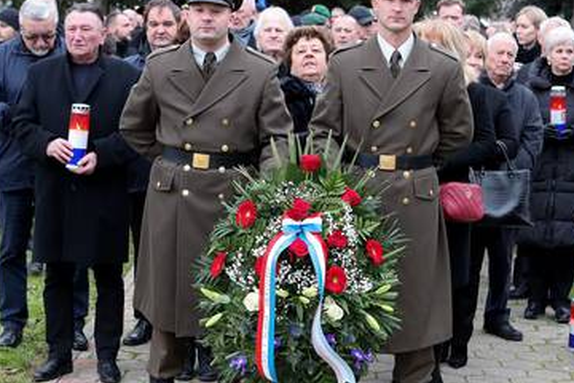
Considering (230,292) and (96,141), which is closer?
(230,292)

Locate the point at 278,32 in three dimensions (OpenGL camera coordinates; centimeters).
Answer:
(-6, 102, -728)

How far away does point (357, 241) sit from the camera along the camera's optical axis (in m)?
5.25

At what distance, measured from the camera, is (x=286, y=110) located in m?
5.70

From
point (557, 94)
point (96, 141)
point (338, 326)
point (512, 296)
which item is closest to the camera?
point (338, 326)

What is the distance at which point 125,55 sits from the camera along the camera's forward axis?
1089 cm

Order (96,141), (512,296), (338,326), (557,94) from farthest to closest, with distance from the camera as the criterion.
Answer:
(512,296) → (557,94) → (96,141) → (338,326)

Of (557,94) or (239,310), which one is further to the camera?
(557,94)

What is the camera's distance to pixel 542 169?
334 inches

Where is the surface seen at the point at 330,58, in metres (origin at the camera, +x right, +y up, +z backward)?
(0.22, 0.68, -5.76)

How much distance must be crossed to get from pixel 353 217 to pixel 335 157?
38cm

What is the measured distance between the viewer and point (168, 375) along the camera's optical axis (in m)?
5.78

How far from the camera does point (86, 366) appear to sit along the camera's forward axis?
22.9ft

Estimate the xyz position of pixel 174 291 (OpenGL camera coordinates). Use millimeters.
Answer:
(-565, -501, -5686)

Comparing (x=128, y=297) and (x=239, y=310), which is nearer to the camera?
(x=239, y=310)

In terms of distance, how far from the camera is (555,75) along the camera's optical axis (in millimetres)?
8478

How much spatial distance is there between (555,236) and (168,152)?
12.0 feet

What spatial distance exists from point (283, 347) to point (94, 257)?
1538 millimetres

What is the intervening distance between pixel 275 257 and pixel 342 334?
50cm

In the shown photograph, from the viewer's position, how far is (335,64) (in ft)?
18.7

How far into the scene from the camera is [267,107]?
5624 mm

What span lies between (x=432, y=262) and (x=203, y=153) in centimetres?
127

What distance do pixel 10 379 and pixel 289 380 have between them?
2151 mm
